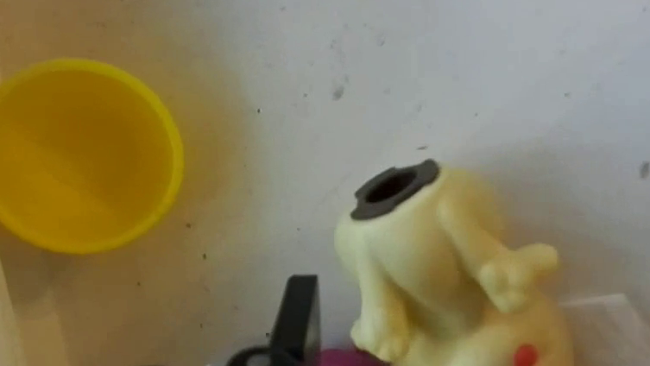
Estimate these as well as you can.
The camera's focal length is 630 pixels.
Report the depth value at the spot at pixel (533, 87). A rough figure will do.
Approximately 8 inches.

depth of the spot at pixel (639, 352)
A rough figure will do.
Somewhere near 8 inches.

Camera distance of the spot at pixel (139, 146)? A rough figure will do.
Approximately 8 inches.

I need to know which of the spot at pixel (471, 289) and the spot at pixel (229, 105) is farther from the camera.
My answer is the spot at pixel (229, 105).

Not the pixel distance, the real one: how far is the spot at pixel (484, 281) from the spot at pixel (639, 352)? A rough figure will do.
That's roughly 3 inches.

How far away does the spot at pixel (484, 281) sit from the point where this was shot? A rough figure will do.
Roughly 7 inches.

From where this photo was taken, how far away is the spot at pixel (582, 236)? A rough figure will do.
It's roughly 8 inches from the lens.

